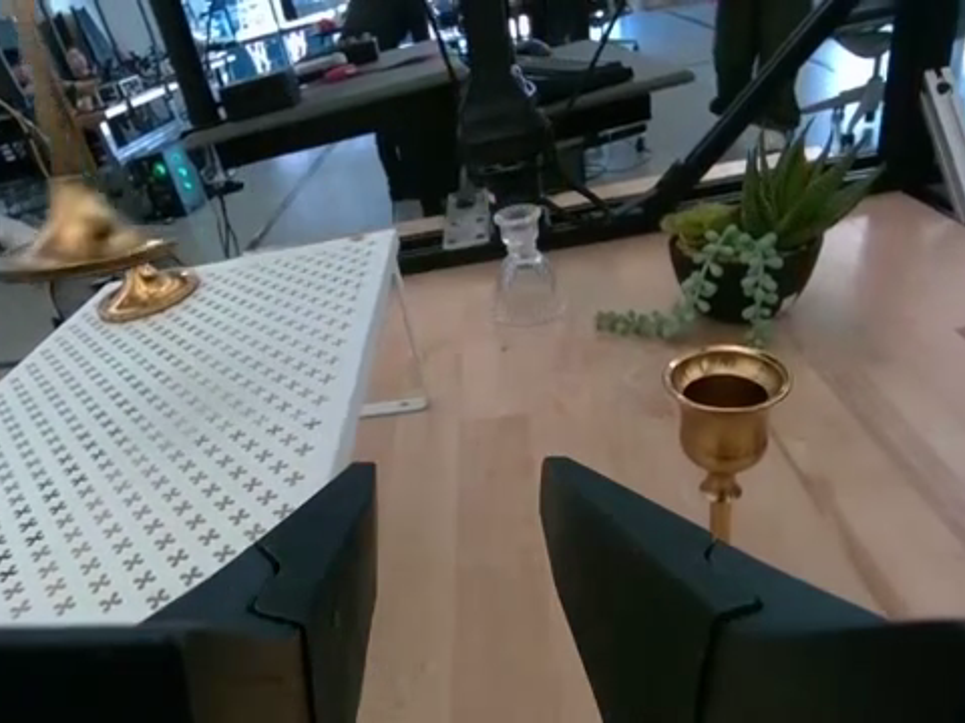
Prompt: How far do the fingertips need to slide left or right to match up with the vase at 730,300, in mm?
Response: right 228 millimetres

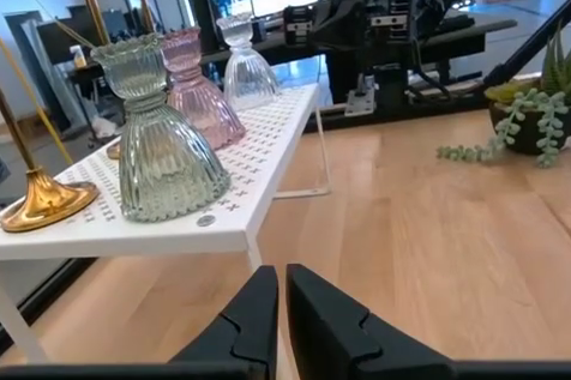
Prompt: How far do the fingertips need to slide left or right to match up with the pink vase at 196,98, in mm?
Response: left 46 millimetres

